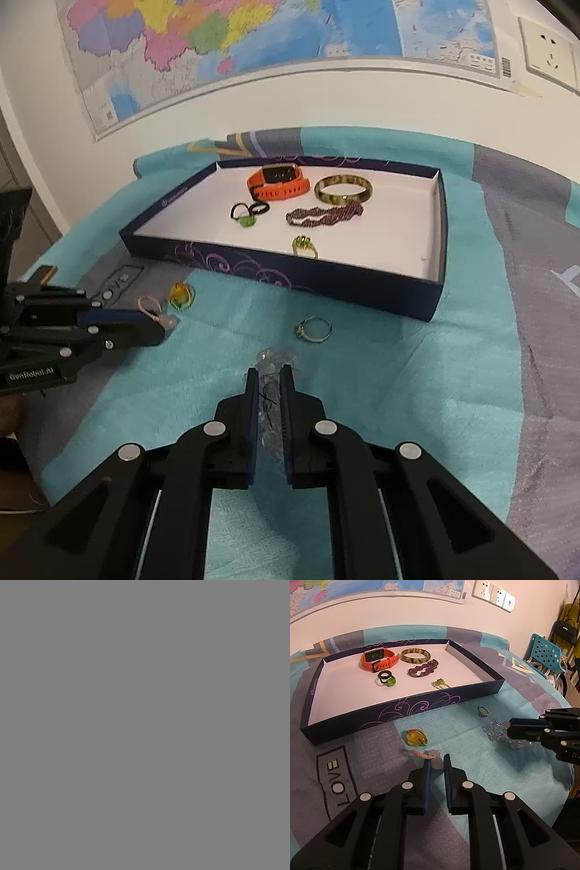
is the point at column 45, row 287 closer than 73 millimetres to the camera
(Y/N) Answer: N
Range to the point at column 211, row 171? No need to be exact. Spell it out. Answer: three hundred fifty-four millimetres
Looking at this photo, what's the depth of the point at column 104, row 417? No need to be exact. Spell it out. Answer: one hundred thirty-three millimetres
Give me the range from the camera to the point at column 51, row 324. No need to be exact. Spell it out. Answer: one hundred forty millimetres
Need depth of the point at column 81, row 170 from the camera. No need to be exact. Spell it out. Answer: six hundred eighty-eight millimetres
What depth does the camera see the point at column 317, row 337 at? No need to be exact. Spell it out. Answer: one hundred fifty-eight millimetres
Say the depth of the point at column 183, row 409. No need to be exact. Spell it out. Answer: one hundred thirty-five millimetres
